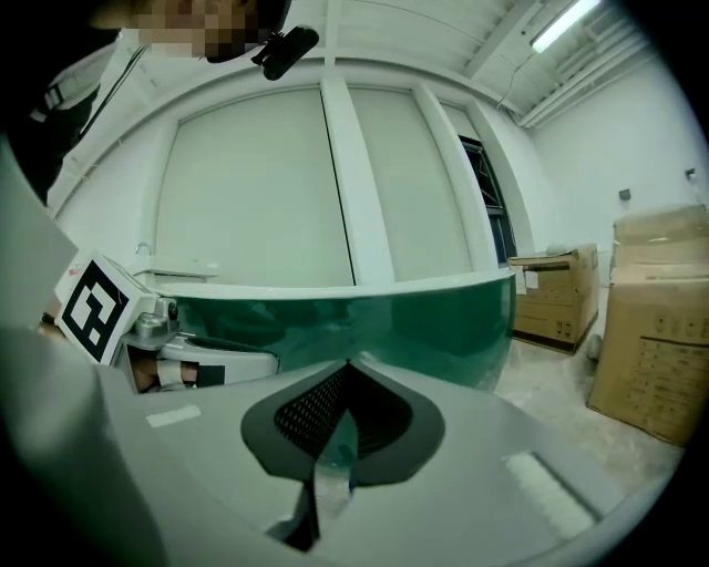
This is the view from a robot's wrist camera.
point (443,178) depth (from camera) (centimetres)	119.1
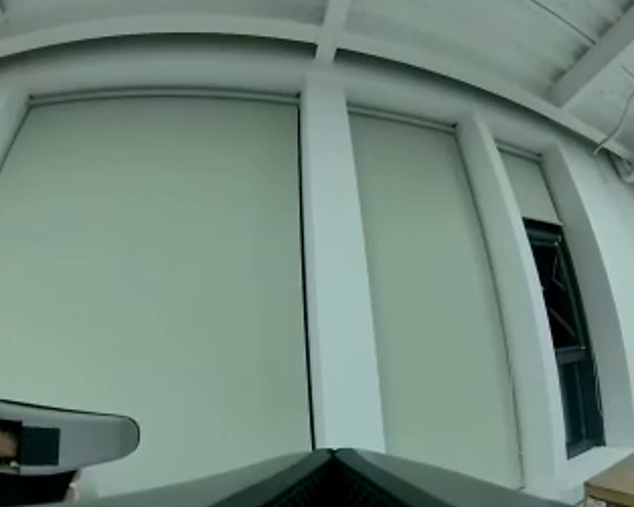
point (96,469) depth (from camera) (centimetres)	78.6
